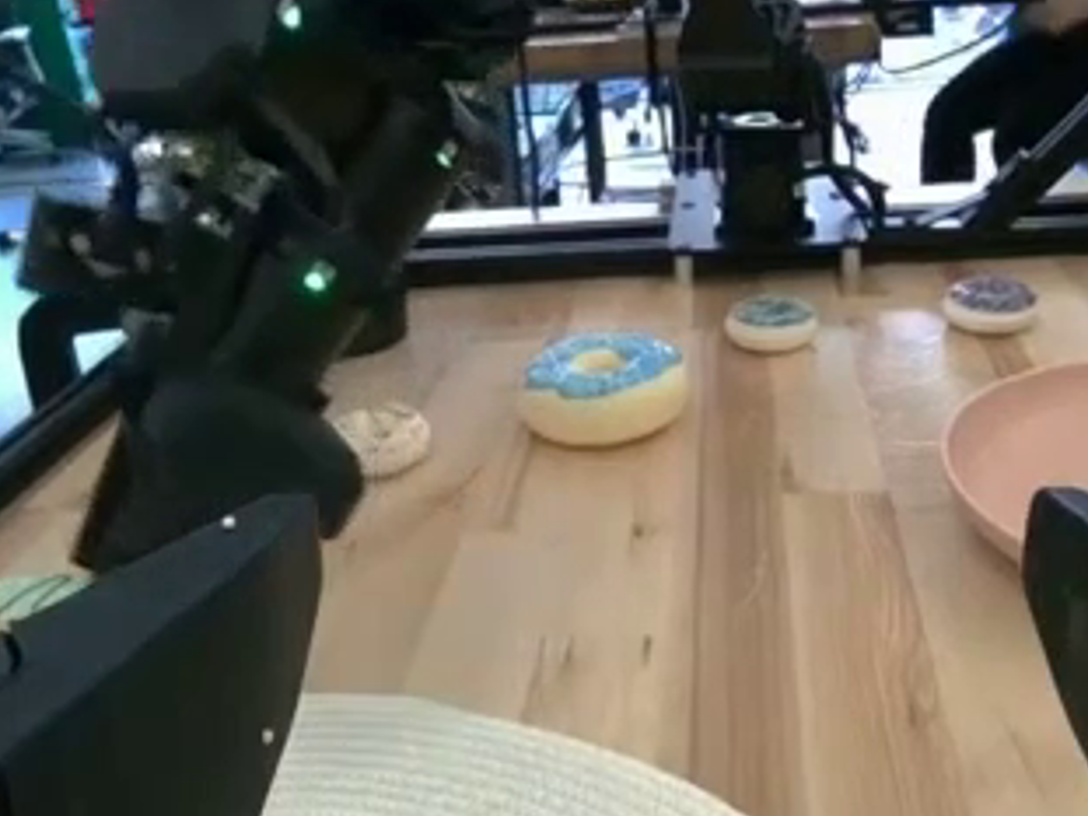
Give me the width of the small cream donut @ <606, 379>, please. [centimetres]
That'd be about 7.8 centimetres.
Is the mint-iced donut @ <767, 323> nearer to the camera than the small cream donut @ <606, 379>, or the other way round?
It looks like the small cream donut is nearer.
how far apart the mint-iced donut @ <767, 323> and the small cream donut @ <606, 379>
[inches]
Straight line: 5.2 inches.
